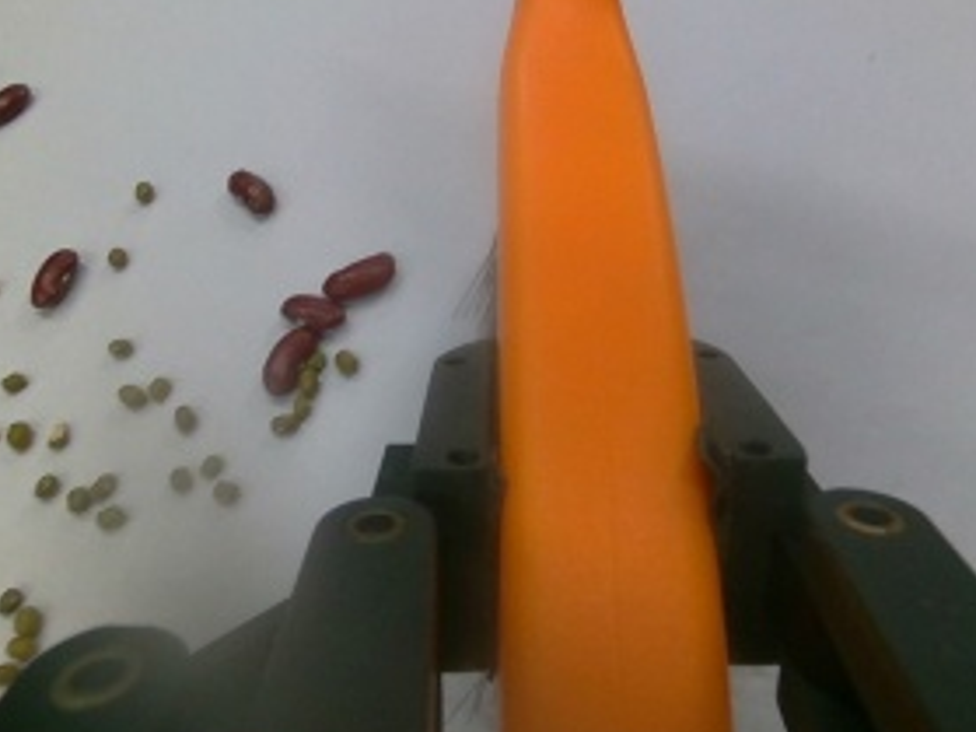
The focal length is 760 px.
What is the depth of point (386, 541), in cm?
7.1
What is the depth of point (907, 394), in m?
0.157
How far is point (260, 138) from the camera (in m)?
0.202
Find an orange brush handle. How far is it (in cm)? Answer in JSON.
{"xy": [613, 614], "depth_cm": 7.3}
